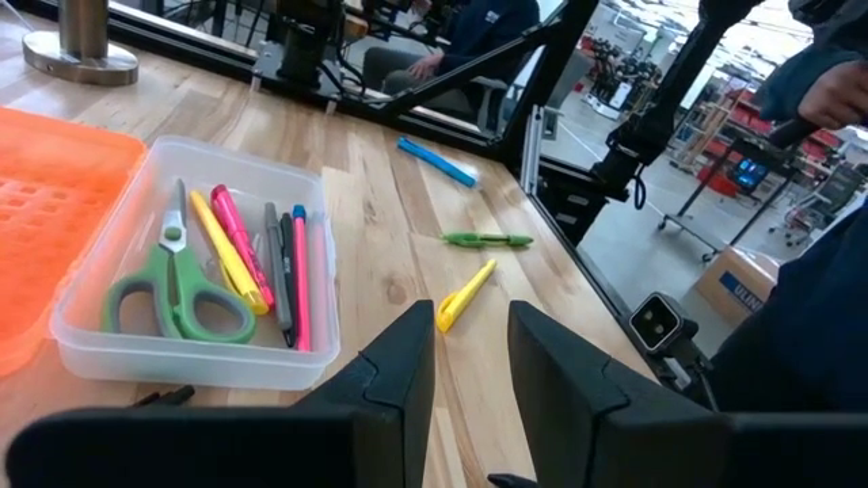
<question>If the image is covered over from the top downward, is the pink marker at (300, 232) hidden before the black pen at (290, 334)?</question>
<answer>yes</answer>
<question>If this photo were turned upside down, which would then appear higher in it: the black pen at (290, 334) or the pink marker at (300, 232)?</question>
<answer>the black pen</answer>
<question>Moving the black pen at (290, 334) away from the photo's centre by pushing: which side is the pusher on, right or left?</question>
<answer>right</answer>
